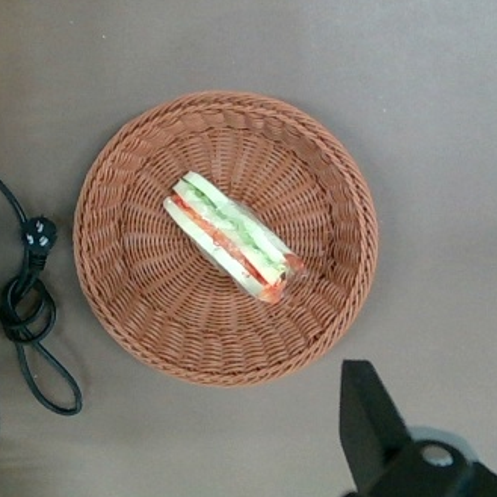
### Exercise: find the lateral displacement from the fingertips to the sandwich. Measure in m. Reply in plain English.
Roughly 0.027 meters right for the sandwich.

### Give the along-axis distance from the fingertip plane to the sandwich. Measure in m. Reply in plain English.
Around 0.353 meters forward.

